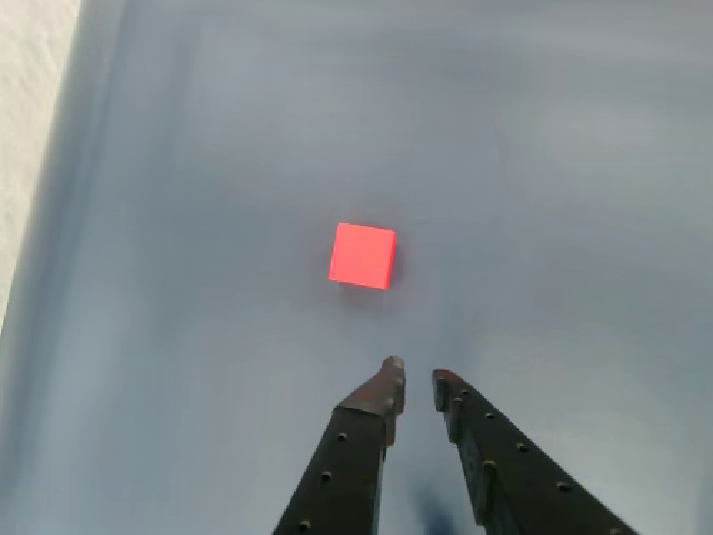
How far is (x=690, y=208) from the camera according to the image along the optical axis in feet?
0.714

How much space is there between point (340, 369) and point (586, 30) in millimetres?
284

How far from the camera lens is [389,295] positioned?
231mm

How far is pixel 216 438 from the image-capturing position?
0.760 ft

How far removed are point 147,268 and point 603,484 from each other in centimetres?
32.5

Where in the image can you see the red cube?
[363,255]

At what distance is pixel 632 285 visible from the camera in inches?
8.53

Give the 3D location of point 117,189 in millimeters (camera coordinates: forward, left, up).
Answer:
(258, 170, 55)

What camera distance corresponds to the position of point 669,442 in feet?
0.671

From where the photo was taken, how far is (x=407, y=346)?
0.227 m

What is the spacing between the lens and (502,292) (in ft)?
0.737

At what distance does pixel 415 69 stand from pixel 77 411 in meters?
0.327

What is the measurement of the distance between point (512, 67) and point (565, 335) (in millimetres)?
183

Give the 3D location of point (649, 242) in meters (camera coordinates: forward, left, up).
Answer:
(0.218, -0.189, 0.016)

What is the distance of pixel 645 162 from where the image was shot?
0.733 feet
